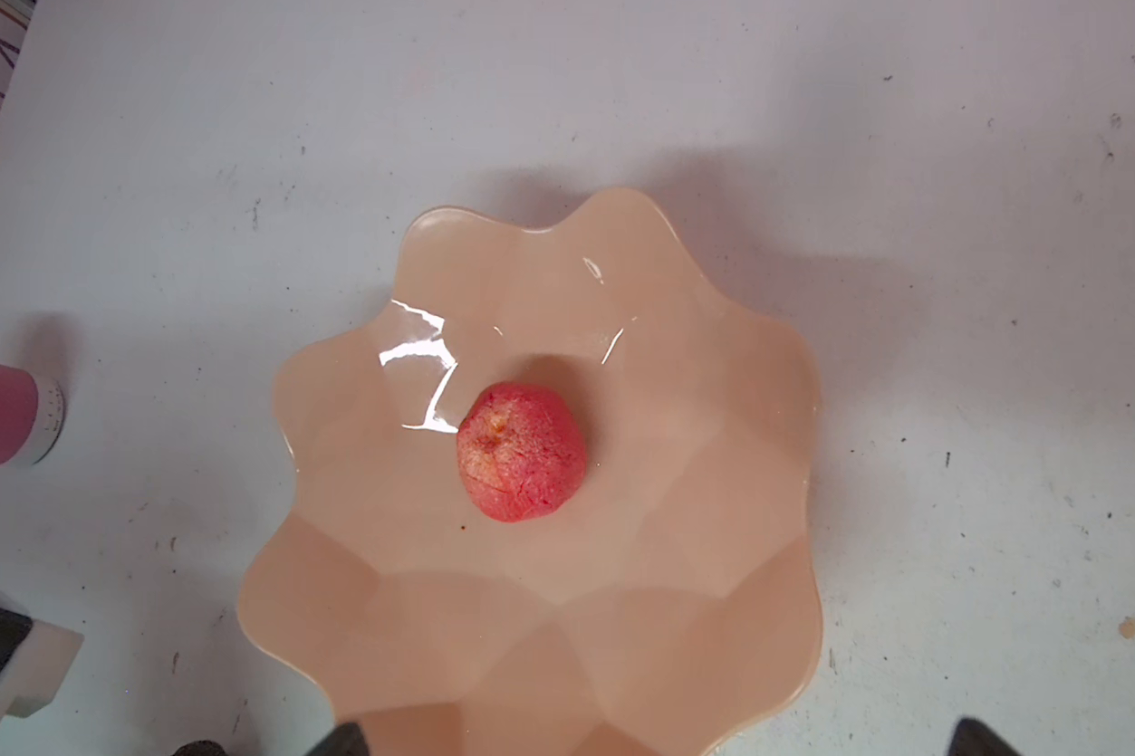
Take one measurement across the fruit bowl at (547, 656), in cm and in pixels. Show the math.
Actual size ~ 24.7 cm
Opposite edges: (319, 342), (739, 728)
Size in pixels = sqrt((739 - 319)**2 + (728 - 342)**2) = 570 px
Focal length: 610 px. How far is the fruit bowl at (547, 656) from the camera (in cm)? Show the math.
Distance = focal length * actual size / size in pixels = 610 * 24.7 / 570 = 26.4 cm
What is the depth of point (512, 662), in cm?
27.8
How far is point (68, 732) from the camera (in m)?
0.359
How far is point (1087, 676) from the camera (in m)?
0.232
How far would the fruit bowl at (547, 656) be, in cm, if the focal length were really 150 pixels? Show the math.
Distance = focal length * actual size / size in pixels = 150 * 24.7 / 570 = 6.5 cm
